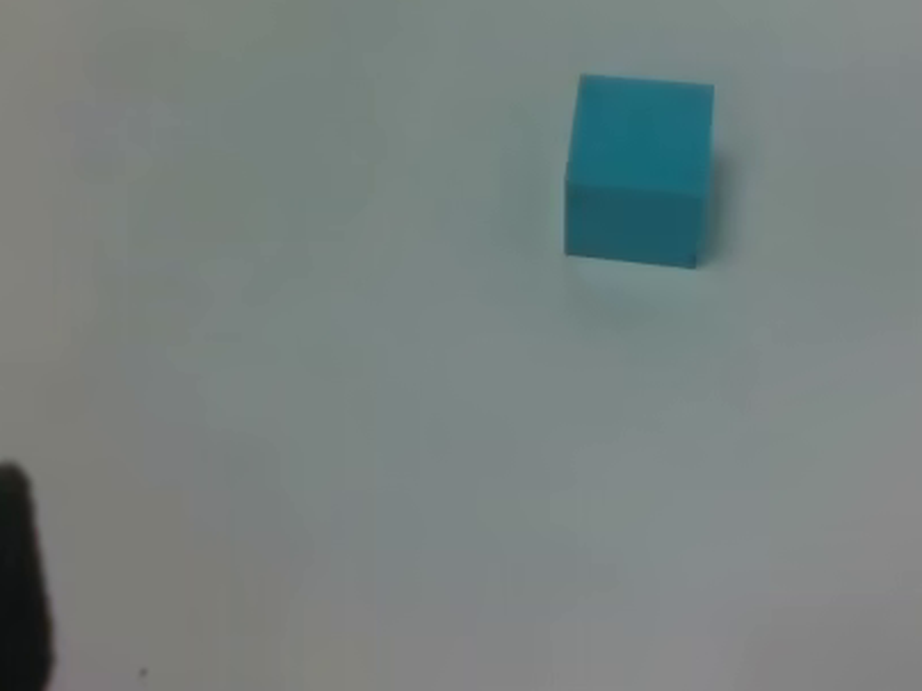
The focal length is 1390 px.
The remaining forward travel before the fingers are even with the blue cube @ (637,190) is 25.9 cm.
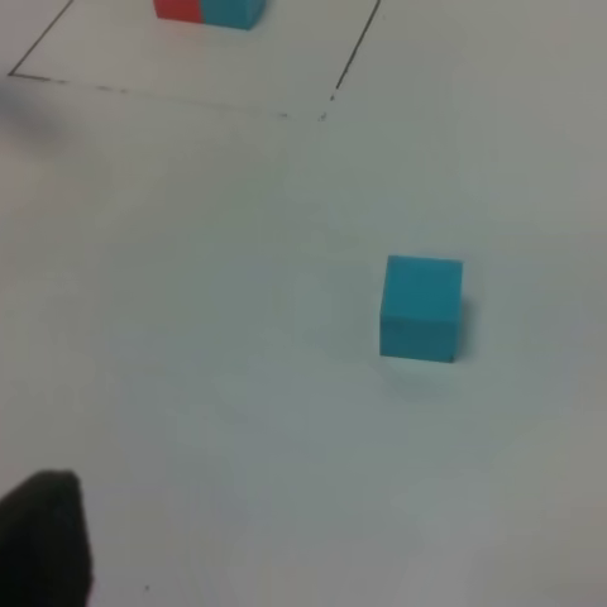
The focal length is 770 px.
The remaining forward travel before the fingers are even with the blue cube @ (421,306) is 26.3 cm.
